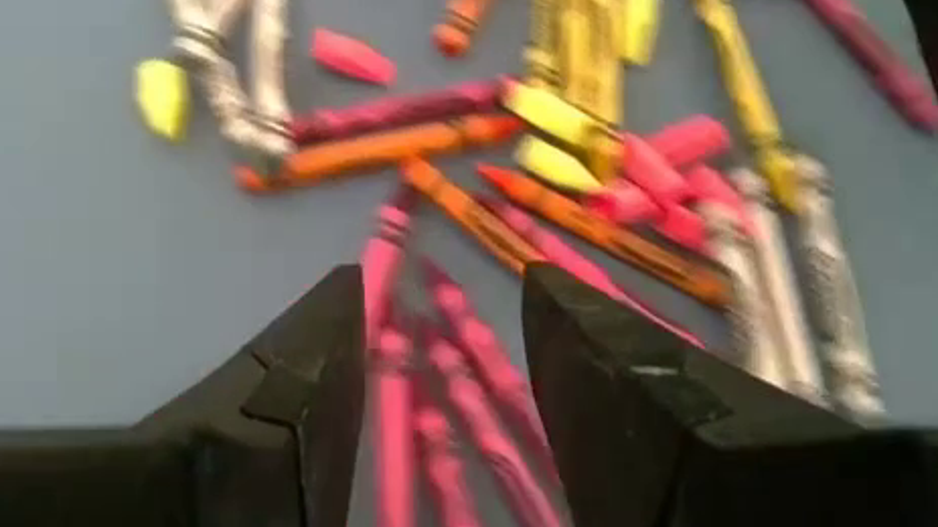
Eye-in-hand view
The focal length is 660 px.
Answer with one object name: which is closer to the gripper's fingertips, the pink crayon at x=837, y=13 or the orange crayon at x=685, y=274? orange crayon
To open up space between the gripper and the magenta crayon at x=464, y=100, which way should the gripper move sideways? left
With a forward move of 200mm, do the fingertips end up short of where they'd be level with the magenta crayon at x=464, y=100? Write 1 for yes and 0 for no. 0
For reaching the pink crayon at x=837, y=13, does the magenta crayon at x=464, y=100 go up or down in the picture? up
